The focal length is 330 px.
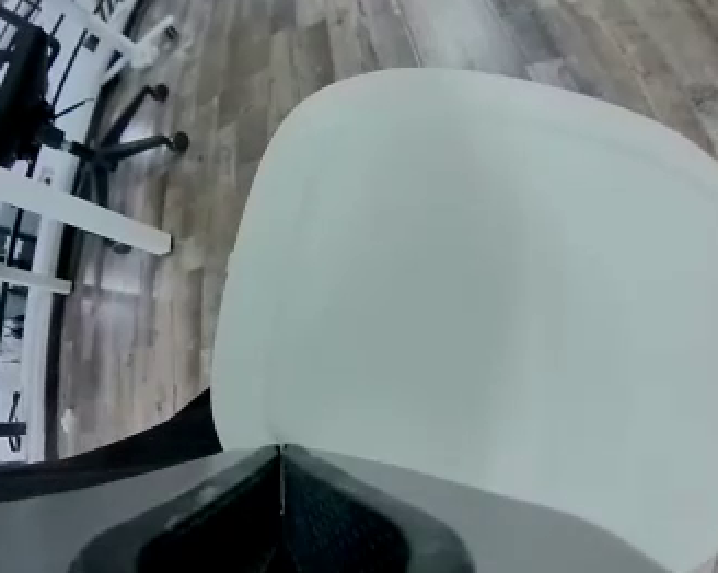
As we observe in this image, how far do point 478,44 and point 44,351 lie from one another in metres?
1.740

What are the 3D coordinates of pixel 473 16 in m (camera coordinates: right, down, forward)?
(0.283, -0.592, 0.626)

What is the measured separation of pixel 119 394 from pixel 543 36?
4.630 feet

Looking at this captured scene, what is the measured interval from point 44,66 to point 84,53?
4.846 ft

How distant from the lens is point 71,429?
89.4cm

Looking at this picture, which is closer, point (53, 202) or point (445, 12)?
point (53, 202)

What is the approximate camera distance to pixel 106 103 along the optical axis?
129.8 cm

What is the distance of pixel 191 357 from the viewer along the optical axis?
727mm

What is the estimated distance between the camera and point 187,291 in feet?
2.529

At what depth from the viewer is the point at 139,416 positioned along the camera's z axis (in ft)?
2.504

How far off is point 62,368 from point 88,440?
37.1 cm

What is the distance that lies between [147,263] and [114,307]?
21.6 cm

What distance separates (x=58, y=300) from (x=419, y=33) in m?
1.591

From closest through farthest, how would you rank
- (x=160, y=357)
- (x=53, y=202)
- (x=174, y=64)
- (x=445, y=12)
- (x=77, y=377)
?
(x=53, y=202), (x=445, y=12), (x=160, y=357), (x=77, y=377), (x=174, y=64)

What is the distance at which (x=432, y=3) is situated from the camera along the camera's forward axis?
67.1 cm

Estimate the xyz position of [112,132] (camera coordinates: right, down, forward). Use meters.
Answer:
(-0.838, -0.560, 0.894)

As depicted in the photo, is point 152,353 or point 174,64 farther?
point 174,64

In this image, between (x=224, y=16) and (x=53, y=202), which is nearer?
(x=53, y=202)

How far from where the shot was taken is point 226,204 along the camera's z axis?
776mm

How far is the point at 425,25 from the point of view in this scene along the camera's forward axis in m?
0.665

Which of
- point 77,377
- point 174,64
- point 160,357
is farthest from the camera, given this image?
point 174,64

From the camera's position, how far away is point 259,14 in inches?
36.16

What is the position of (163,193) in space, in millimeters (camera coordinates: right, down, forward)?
(-604, -300, 898)
